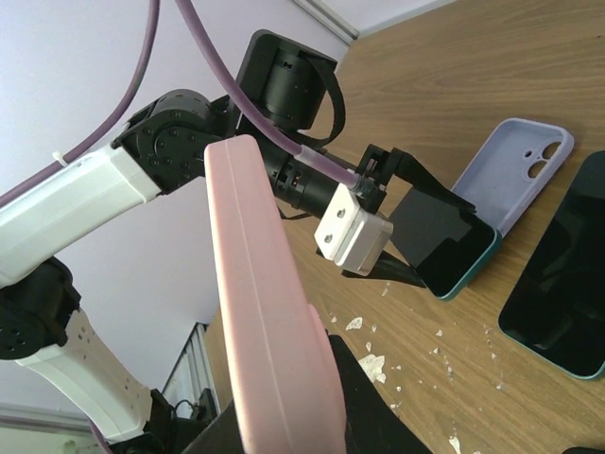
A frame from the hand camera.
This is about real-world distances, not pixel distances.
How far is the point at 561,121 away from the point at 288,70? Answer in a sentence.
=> I'd say 225 mm.
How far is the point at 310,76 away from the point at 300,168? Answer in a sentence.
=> I'd say 71 mm.
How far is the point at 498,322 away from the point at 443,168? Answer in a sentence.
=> I'd say 179 mm.
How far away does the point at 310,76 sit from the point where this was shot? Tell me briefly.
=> Maybe 278 mm.
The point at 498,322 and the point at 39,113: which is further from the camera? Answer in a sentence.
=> The point at 39,113 is farther.
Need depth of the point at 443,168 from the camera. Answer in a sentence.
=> Its depth is about 392 mm.
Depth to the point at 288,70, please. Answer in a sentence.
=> It's roughly 274 mm from the lens.
